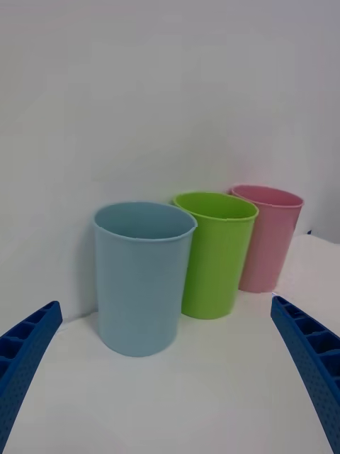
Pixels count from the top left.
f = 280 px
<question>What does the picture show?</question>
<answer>Three plastic bins in different colours stand in a row on a white surface by a white wall, with blue gripper fingers at the edges.</answer>
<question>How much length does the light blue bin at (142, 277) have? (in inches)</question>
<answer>10.5 in</answer>
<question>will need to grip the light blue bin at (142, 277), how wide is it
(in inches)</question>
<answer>5.7 in</answer>
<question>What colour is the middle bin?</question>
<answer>The middle bin is bright green.</answer>
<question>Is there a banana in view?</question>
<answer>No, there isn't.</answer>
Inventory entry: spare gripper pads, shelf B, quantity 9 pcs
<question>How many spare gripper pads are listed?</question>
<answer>9 pcs</answer>
